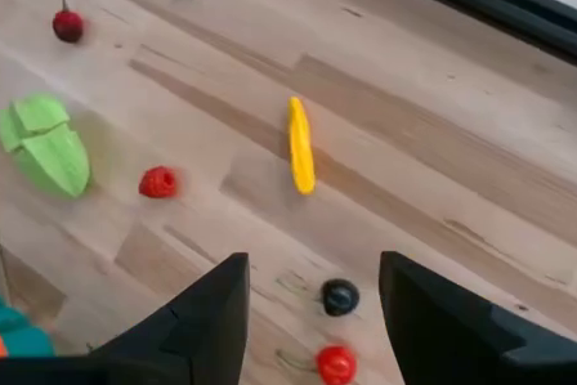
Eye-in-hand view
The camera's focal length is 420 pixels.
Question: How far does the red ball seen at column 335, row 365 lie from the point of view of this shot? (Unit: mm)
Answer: approximately 266 millimetres

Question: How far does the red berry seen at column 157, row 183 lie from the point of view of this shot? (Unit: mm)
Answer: approximately 291 millimetres

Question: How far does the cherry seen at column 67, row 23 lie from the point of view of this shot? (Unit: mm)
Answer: approximately 314 millimetres

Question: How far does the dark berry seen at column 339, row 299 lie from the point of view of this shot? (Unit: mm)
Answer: approximately 261 millimetres

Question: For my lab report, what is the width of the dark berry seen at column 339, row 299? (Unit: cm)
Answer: approximately 2.4 centimetres

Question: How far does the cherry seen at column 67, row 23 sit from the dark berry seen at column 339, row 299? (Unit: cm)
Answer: approximately 28.4 centimetres

